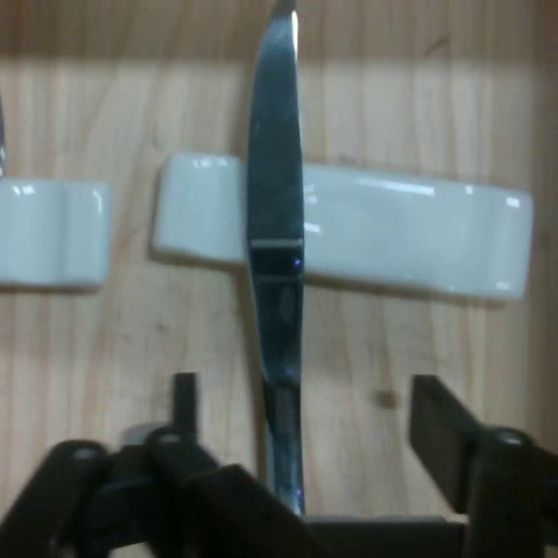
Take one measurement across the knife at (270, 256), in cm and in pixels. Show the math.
True size ~ 1.7 cm
Edges: (248, 256), (303, 256)
Size in the image = 303 - 248 = 55 px
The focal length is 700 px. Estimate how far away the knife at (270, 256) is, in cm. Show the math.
Distance from the camera = focal length * true size / size in the image = 700 * 1.7 / 55 = 21.6 cm
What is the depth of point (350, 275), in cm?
22.6
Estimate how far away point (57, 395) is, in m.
0.234
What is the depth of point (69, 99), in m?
0.238
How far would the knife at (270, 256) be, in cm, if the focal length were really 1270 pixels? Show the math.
Distance from the camera = focal length * true size / size in the image = 1270 * 1.7 / 55 = 39.3 cm
